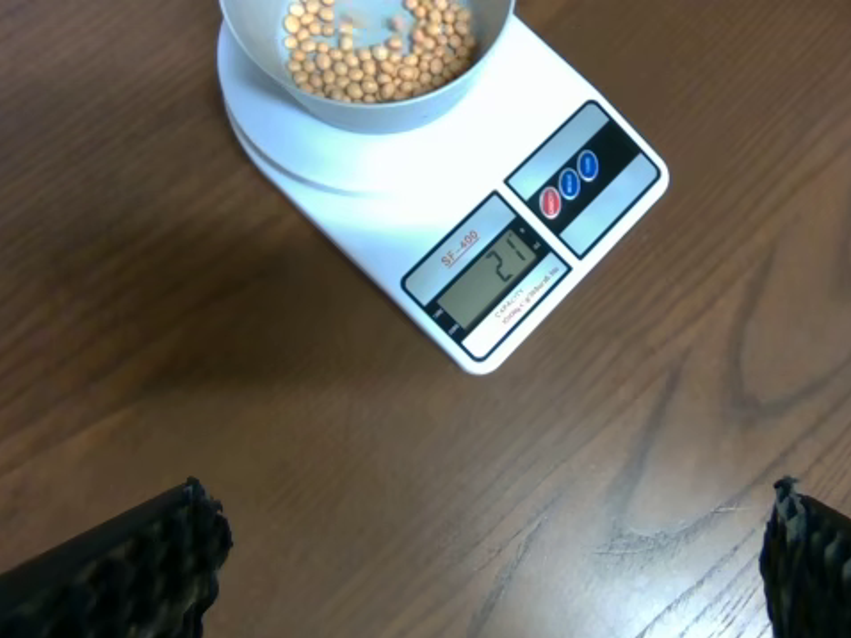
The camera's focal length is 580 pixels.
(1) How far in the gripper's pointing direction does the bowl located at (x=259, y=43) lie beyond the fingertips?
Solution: About 19.6 centimeters.
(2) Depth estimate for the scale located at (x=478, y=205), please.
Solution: It's 28.3 centimeters away.
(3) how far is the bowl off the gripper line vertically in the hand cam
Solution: Jog 7.1 centimeters up.
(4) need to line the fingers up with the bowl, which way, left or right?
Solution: The bowl? left.
